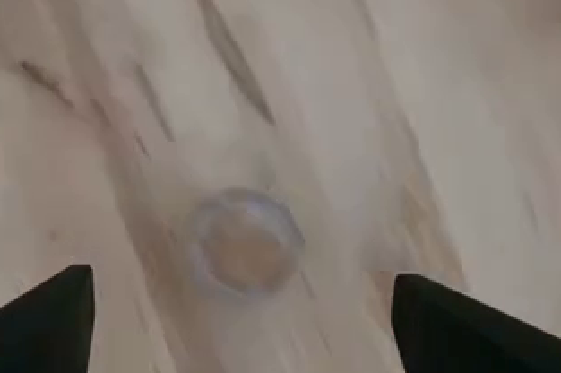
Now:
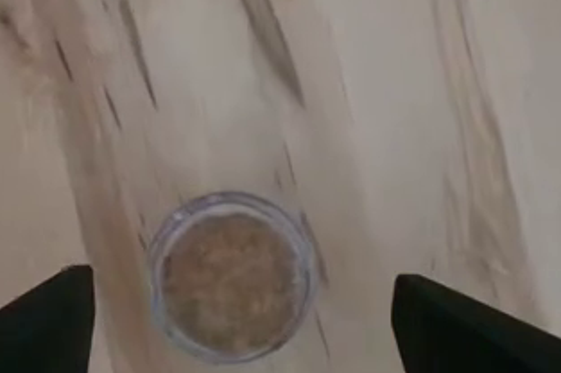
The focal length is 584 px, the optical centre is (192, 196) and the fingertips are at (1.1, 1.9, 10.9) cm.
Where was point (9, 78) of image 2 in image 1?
[62, 129]
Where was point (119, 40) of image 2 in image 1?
[138, 94]
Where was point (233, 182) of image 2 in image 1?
[233, 186]
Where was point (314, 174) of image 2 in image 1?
[288, 173]
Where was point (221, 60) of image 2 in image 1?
[212, 100]
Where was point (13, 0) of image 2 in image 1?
[58, 74]
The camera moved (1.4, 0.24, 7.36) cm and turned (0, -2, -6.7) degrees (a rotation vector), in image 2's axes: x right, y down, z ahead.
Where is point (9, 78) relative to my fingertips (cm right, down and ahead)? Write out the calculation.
In image 1: (62, 129)
Lens distortion: small
With the camera's turn undone = (62, 129) rotated by (0, 2, 6.7) degrees = (92, 116)
Disparity in x = 92 - 9 = 83 px
Pixels from centre = 92 - 192 = -100 px
Depth = (focal length · move right - pixels from centre · move ahead) / disparity = (584 · 1.4 - (-100) · 7.36) / 83 = (817.6 - (-736)) / 83 = 1553.6 / 83 = 18.7 cm
Right of the camera = (x - centre x) · depth / focal length = (9 - 192) · 18.7 / 584 = -5.9 cm
Down from the camera = (y - centre y) · depth / focal length = (78 - 196) · 18.7 / 584 = -3.8 cm
From the fingertips = (right, down, depth) - fingertips = (-5.9, -3.8, 18.7) - (1.1, 1.9, 10.9) = (-7.0, -5.7, 7.8) cm
Is that point where the fingertips would close? no
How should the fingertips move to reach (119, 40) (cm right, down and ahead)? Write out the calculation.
In image 1: (138, 94)
Lens distortion: small
With the camera's turn undone = (138, 94) rotated by (0, 2, 6.7) degrees = (171, 90)
Disparity in x = 171 - 119 = 52 px
Pixels from centre = 171 - 192 = -21 px
Depth = (focal length · move right - pixels from centre · move ahead) / disparity = (584 · 1.4 - (-21) · 7.36) / 52 = (817.6 - (-154.56)) / 52 = 972.16 / 52 = 18.7 cm
Right of the camera = (x - centre x) · depth / focal length = (119 - 192) · 18.7 / 584 = -2.3 cm
Down from the camera = (y - centre y) · depth / focal length = (40 - 196) · 18.7 / 584 = -5.0 cm
From the fingertips = (right, down, depth) - fingertips = (-2.3, -5.0, 18.7) - (1.1, 1.9, 10.9) = (-3.4, -6.9, 7.8) cm
Is that point where the fingertips would close? no
